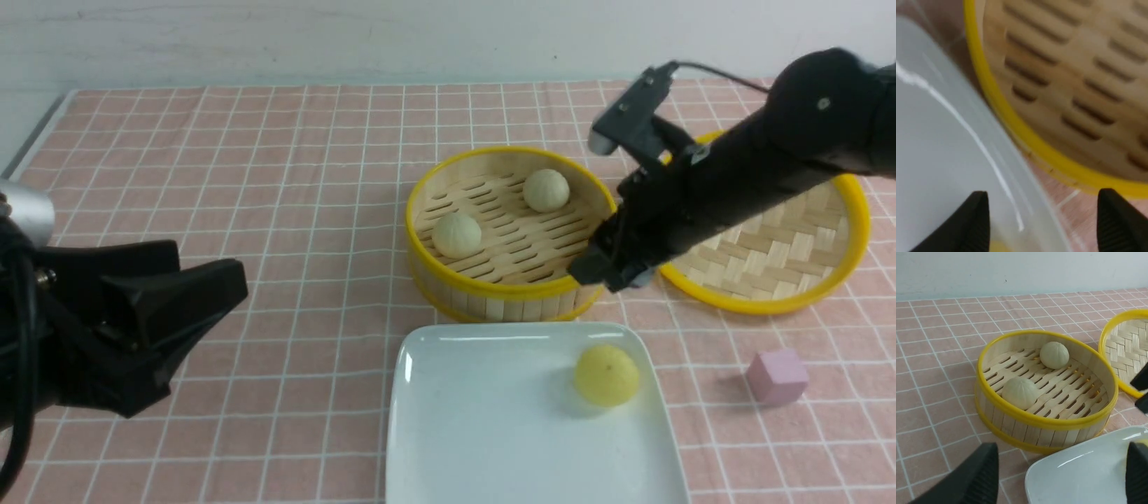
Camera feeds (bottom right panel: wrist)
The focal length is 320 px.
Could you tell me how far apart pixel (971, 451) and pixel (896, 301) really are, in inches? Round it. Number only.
15
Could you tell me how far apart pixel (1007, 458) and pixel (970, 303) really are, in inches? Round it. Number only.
16
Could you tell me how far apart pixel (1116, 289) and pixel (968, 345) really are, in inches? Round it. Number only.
21
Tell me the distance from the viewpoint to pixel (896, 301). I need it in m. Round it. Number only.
0.65
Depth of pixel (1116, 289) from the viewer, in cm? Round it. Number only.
91
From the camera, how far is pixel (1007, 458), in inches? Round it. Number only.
16
